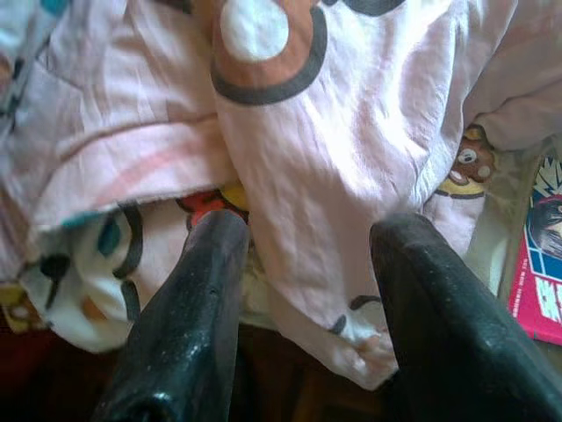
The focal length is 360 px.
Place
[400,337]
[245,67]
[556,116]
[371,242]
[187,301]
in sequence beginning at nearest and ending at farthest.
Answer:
[187,301]
[400,337]
[371,242]
[245,67]
[556,116]

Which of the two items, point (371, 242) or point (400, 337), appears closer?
point (400, 337)

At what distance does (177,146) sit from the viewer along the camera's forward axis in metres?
0.215

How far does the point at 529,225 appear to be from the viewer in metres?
0.264

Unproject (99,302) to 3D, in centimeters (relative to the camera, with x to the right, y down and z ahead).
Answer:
(-12.8, 6.4, 24.0)

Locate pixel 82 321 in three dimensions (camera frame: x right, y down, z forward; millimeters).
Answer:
(-146, 80, 250)

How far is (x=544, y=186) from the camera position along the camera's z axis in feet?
0.871

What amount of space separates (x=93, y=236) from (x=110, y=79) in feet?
0.330

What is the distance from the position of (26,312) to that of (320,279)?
0.238 metres

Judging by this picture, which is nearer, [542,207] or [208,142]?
[208,142]

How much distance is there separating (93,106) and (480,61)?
24.4 centimetres

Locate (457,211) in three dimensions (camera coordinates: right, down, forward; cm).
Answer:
(12.8, 0.1, 25.6)

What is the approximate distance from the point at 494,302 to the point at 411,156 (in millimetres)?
160

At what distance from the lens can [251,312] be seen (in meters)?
0.291

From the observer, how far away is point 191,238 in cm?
9.1

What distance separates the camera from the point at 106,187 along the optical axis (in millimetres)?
200

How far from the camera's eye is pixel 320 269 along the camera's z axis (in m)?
0.223

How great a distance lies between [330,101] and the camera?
0.198m

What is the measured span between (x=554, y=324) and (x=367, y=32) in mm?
250

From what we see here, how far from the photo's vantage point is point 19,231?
25.0cm

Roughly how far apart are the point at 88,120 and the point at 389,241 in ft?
0.662

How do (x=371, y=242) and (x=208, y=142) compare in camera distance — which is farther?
(x=208, y=142)

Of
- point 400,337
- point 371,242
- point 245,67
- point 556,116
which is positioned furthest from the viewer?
point 556,116
